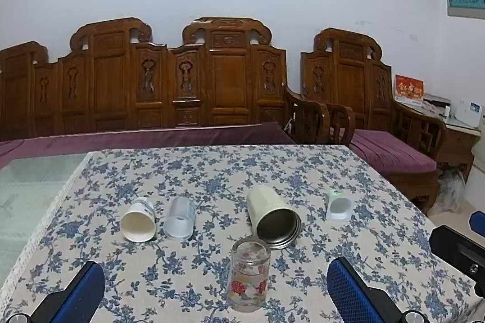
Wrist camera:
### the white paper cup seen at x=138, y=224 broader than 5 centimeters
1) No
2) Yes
2)

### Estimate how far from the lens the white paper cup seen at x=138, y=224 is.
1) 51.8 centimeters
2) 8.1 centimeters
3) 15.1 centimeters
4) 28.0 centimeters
1)

